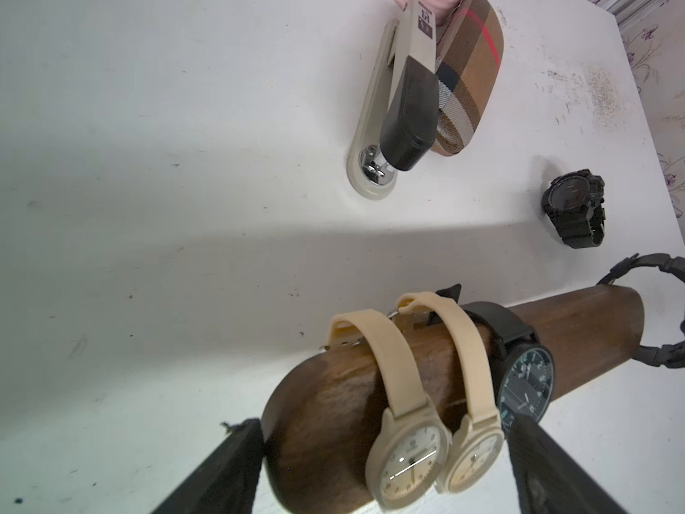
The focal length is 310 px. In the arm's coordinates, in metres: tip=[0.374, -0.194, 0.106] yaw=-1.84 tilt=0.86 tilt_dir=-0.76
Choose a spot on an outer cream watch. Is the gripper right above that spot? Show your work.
Outer cream watch: at (406, 458)
Where the gripper would land: (387, 432)
Gap right in the image: about 0.008 m
Gap up in the image: about -0.008 m
Image right, in the arm's axes = (cos(yaw), sin(yaw)) = (cos(-1.84), sin(-1.84)) = (-0.266, -0.964)
Image up, in the arm's axes = (-sin(yaw), cos(yaw)) = (0.964, -0.266)
Move = gap right * image right + gap up * image up = 0.008 * (-0.266, -0.964) + (-0.008) * (0.964, -0.266) = (-0.010, -0.006) m
New position = tip + move = (0.374, -0.194) + (-0.010, -0.006) = (0.364, -0.200) m
Length of the move = sqrt((-0.010)^2 + (-0.006)^2) = 0.012 m
Lined up (within 0.02 m)? 0.012 < 0.02, so yes
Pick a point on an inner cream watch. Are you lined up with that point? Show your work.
Inner cream watch: at (470, 460)
Where the gripper would land: (387, 432)
Gap right in the image: about 0.040 m
Gap up in the image: about -0.015 m
Image right, in the arm's axes = (cos(yaw), sin(yaw)) = (cos(-1.84), sin(-1.84)) = (-0.266, -0.964)
Image up, in the arm's axes = (-sin(yaw), cos(yaw)) = (0.964, -0.266)
Move = gap right * image right + gap up * image up = 0.040 * (-0.266, -0.964) + (-0.015) * (0.964, -0.266) = (-0.025, -0.035) m
New position = tip + move = (0.374, -0.194) + (-0.025, -0.035) = (0.349, -0.229) m
Length of the move = sqrt((-0.025)^2 + (-0.035)^2) = 0.043 m
Lined up (within 0.02 m)? 0.043 >= 0.02, so no
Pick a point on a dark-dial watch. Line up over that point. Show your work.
Dark-dial watch: at (525, 382)
Where the gripper would land: (387, 432)
Gap right in the image: about 0.070 m
Gap up in the image: about 0.010 m
Image right, in the arm's axes = (cos(yaw), sin(yaw)) = (cos(-1.84), sin(-1.84)) = (-0.266, -0.964)
Image up, in the arm's axes = (-sin(yaw), cos(yaw)) = (0.964, -0.266)
Move = gap right * image right + gap up * image up = 0.070 * (-0.266, -0.964) + 0.010 * (0.964, -0.266) = (-0.009, -0.070) m
New position = tip + move = (0.374, -0.194) + (-0.009, -0.070) = (0.365, -0.264) m
Length of the move = sqrt((-0.009)^2 + (-0.070)^2) = 0.071 m
Lined up before the move (within 0.02 m)? 0.071 >= 0.02, so no
